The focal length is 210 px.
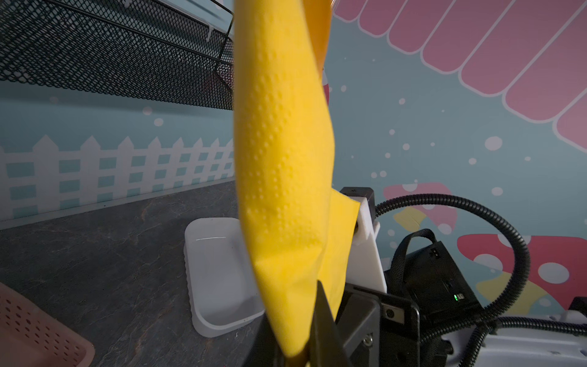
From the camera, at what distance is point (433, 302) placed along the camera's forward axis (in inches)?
7.90

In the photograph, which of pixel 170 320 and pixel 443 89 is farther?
pixel 443 89

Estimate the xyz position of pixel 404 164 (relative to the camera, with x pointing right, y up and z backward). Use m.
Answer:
(0.315, 0.035, -0.603)

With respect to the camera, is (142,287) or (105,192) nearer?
(142,287)

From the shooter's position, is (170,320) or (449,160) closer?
(170,320)

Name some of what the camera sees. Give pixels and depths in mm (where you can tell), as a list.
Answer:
- white tub [219,269]: 504 mm
- pink basket [31,334]
- paper napkin [278,159]

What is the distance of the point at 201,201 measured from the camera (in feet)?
2.115

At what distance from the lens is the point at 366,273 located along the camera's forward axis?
0.582ft

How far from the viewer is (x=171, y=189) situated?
65.3cm

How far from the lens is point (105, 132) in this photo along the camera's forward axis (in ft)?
1.419

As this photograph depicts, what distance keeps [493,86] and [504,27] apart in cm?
11.7

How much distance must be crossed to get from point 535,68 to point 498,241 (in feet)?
1.244

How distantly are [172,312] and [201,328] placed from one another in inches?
2.71

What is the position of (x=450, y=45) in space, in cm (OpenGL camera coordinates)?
(38.2, 30.8, -51.0)

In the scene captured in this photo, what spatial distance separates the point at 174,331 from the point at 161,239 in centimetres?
19.8

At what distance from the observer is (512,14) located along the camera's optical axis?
0.449 meters

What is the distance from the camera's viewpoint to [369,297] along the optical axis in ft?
0.528

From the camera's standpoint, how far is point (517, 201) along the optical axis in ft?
1.604
